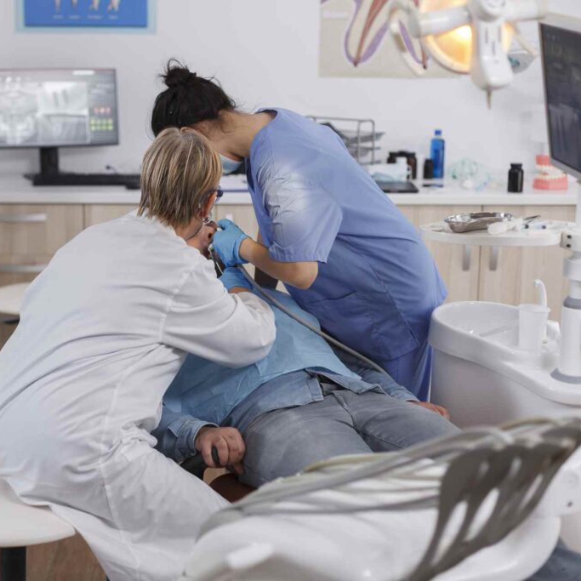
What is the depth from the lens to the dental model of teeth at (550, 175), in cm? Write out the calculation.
Opposite edges: (547, 154), (547, 191)
True size parallel to the image plane ≈ 13.6 cm
Size in the image = 191 - 154 = 37 px
Focal length ≈ 990 px
Depth = focal length * true size / size in the image = 990 * 13.6 / 37 = 363.9 cm
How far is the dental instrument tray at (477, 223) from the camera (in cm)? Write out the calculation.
Opposite edges: (446, 224), (512, 216)
True size parallel to the image plane ≈ 14.0 cm
Size in the image = sqrt((512 - 446)^2 + (224 - 216)^2) = 66 px
Depth = focal length * true size / size in the image = 990 * 14.0 / 66 = 210.0 cm
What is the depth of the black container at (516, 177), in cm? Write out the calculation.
Opposite edges: (516, 162), (514, 193)
True size parallel to the image plane ≈ 11.5 cm
Size in the image = sqrt((516 - 514)^2 + (193 - 162)^2) = 31 px
Depth = focal length * true size / size in the image = 990 * 11.5 / 31 = 367.3 cm
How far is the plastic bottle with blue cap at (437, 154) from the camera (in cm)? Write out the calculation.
Opposite edges: (437, 128), (437, 179)
True size parallel to the image plane ≈ 20.1 cm
Size in the image = 179 - 128 = 51 px
Depth = focal length * true size / size in the image = 990 * 20.1 / 51 = 390.2 cm
